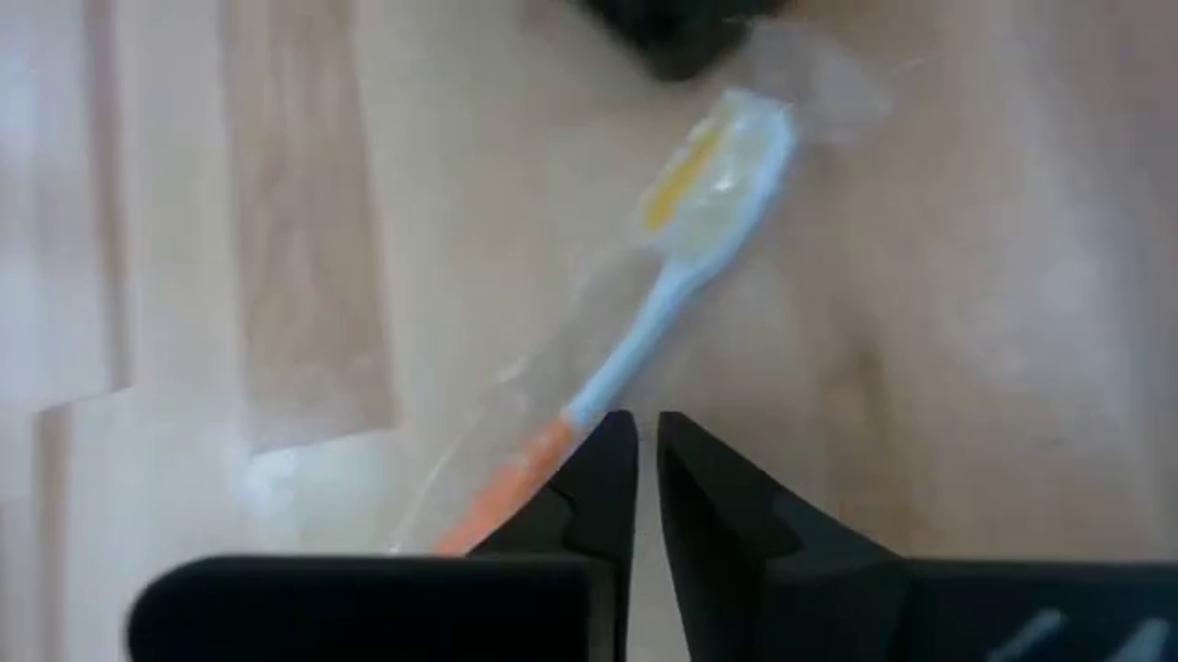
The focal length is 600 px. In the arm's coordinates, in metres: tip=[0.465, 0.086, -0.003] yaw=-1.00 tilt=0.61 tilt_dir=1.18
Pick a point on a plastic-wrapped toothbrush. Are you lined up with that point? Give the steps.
Plastic-wrapped toothbrush: pixel (654, 276)
Going straight down, the gripper lands at: (651, 432)
Offset right in the image: about 0.001 m
Offset up in the image: about 0.029 m
Image right, in the arm's axes = (cos(yaw), sin(yaw)) = (cos(-1.00), sin(-1.00)) = (0.540, -0.841)
Image up, in the arm's axes = (-sin(yaw), cos(yaw)) = (0.841, 0.540)
Move = offset right * image right + offset up * image up = 0.001 * (0.540, -0.841) + 0.029 * (0.841, 0.540) = (0.025, 0.015) m
Target = tip + move = (0.465, 0.086) + (0.025, 0.015) = (0.490, 0.101) m
Length of the move = sqrt(0.025^2 + 0.015^2) = 0.029 m
Lined up (within 0.02 m)? 0.029 >= 0.02, so no
